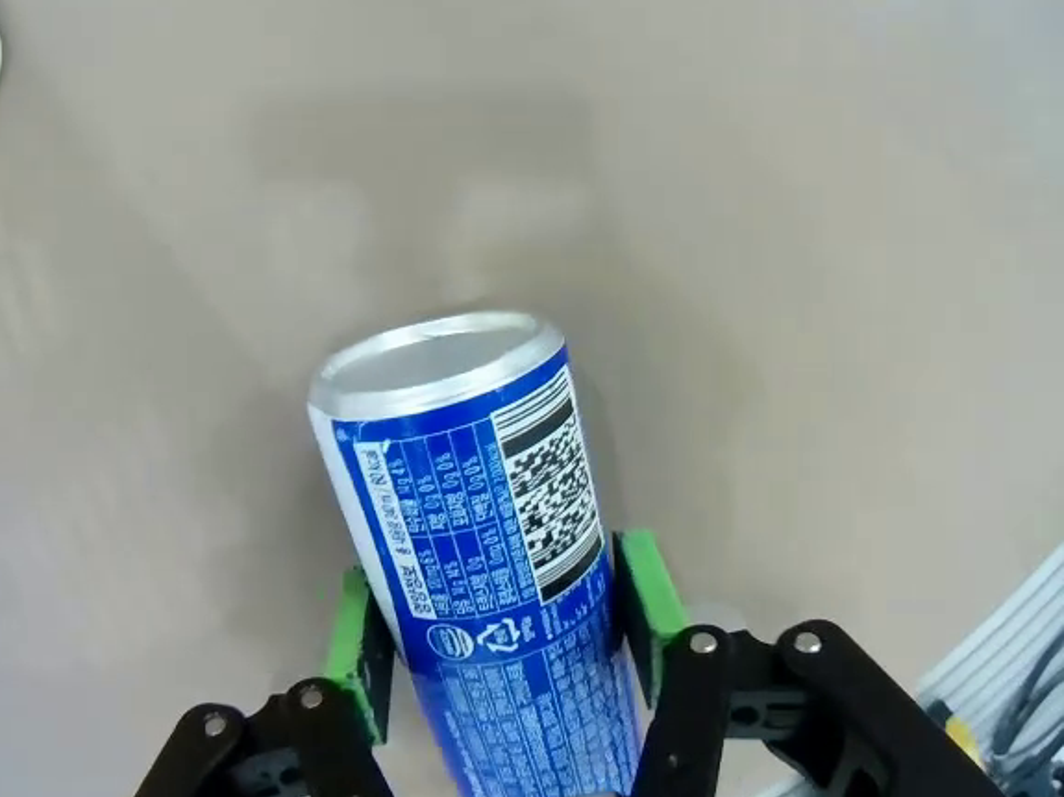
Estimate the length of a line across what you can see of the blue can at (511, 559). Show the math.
Real size ≈ 4.6 cm
Opposite edges: (373, 591), (608, 538)
Size in pixels = √((608 - 373)² + (591 - 538)²) = 241 px
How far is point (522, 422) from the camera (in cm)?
10.8
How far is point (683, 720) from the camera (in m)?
0.08
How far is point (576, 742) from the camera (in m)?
0.12
